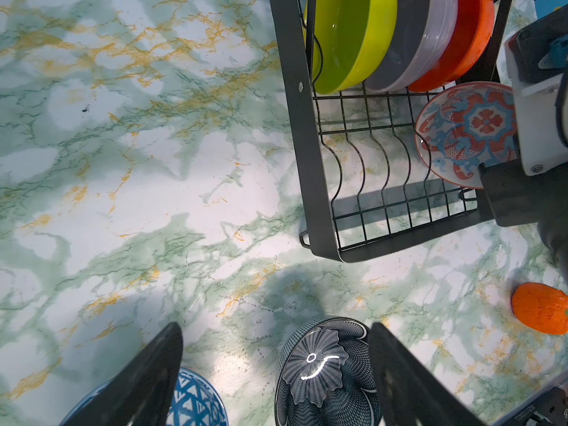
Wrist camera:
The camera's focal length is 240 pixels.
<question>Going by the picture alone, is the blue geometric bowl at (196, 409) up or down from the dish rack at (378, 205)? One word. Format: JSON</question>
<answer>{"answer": "down"}</answer>
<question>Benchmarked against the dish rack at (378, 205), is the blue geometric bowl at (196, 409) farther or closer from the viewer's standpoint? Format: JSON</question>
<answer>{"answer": "closer"}</answer>
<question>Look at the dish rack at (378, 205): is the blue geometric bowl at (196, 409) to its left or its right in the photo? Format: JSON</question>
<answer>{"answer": "left"}</answer>
